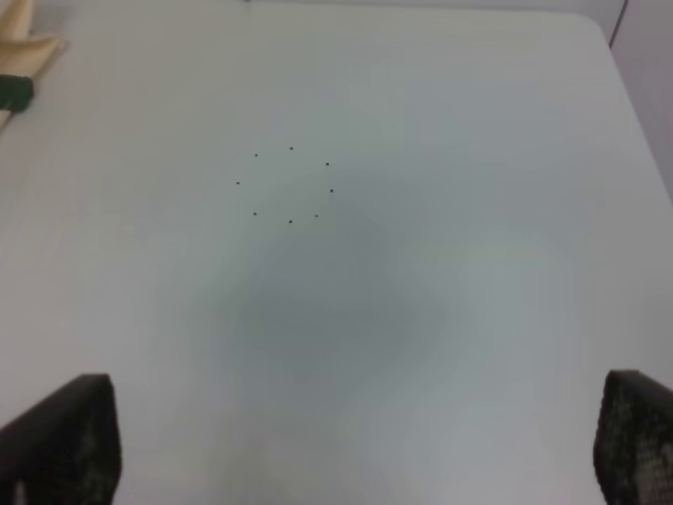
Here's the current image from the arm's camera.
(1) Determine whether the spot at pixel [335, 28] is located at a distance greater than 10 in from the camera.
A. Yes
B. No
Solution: A
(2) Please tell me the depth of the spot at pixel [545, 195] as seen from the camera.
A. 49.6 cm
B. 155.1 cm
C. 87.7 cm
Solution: A
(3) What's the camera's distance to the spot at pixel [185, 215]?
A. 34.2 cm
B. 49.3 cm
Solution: B
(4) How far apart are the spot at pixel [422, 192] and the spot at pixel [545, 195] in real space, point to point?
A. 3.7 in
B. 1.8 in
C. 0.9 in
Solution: A
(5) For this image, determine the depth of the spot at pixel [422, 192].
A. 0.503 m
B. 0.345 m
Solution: A
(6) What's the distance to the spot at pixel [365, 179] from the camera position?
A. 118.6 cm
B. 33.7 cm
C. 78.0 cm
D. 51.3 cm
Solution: D
